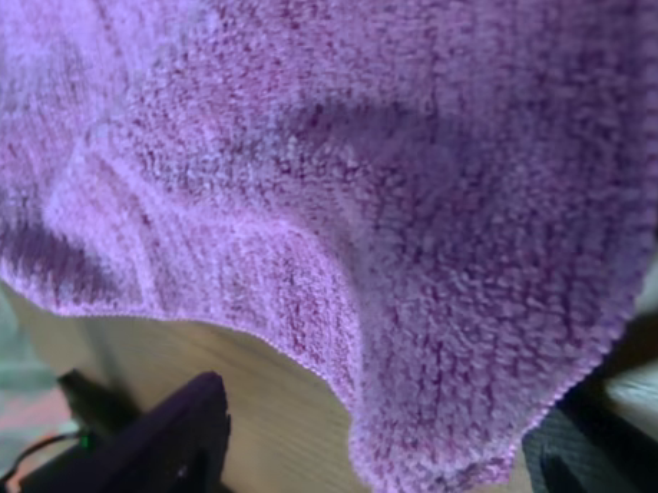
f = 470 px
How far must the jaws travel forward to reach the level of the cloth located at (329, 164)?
1.5 cm
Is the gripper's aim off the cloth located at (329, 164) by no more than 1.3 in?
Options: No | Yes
No
